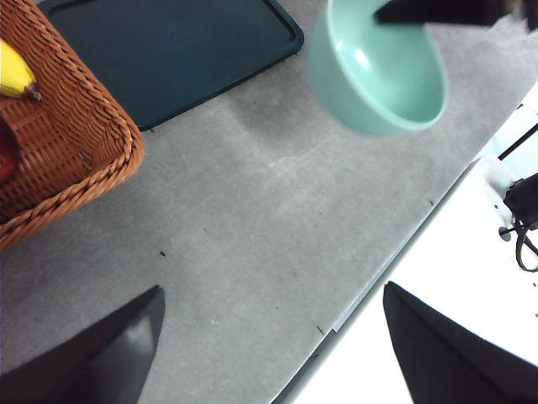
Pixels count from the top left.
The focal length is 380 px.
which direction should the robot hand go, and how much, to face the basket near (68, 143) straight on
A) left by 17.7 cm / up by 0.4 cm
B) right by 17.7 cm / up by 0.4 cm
A
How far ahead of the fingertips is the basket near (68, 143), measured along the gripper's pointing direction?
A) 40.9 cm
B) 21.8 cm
B
